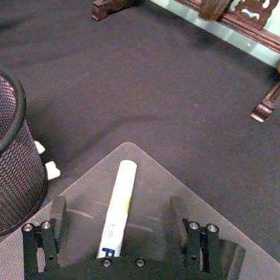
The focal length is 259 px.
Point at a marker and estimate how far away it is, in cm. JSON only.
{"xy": [119, 202], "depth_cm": 19.3}
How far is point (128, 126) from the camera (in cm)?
25.5
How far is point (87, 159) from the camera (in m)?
0.232
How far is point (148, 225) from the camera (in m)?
0.195
